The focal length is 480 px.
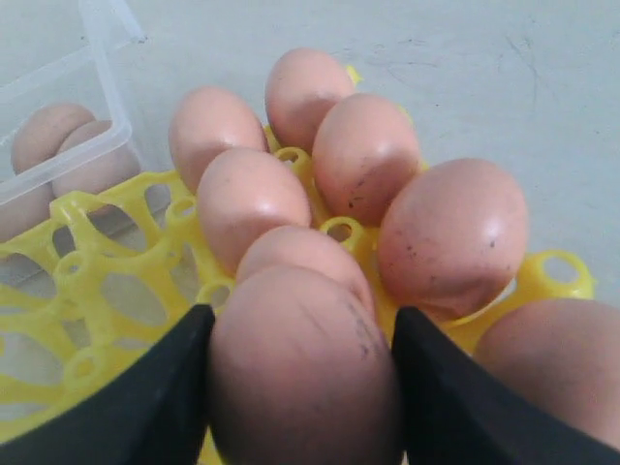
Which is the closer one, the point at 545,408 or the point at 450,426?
the point at 450,426

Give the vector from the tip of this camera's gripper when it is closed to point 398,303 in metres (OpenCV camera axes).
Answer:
(0.029, -0.004, 0.029)

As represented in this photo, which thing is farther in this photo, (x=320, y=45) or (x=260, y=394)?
(x=320, y=45)

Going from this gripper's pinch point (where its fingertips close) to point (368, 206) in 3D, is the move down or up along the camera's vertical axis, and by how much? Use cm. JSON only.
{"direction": "up", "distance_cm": 3.4}

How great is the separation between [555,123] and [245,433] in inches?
8.45

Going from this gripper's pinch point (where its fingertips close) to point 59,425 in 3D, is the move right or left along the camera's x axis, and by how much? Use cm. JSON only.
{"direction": "left", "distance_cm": 3.5}

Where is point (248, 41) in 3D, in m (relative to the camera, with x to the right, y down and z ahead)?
(-0.046, -0.133, 0.370)

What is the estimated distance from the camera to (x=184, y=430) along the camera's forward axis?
9.2 cm

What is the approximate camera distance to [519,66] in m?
0.269

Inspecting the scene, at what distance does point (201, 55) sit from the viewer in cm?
37.6

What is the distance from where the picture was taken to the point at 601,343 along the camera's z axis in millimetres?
106

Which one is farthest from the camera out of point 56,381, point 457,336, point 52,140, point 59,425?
point 52,140

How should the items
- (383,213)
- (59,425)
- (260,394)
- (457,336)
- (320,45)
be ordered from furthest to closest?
(320,45), (383,213), (457,336), (260,394), (59,425)

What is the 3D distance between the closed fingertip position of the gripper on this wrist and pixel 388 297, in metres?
0.042

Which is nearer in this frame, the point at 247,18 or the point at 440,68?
the point at 440,68

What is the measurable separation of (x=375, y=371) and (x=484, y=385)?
0.021m

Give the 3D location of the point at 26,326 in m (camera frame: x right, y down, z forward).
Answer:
(-0.120, 0.049, 0.206)

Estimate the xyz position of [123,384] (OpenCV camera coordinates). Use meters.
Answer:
(-0.031, 0.029, 0.081)

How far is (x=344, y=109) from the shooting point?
17.0 cm

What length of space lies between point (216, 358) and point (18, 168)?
0.754 feet

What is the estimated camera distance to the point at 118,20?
16.46 inches

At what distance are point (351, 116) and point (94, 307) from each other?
126mm

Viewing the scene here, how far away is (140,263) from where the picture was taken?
206mm

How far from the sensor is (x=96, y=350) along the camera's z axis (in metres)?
0.173

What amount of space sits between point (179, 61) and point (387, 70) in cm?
17.4

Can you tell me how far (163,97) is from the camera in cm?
35.1

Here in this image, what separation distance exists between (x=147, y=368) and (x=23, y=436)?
23 mm
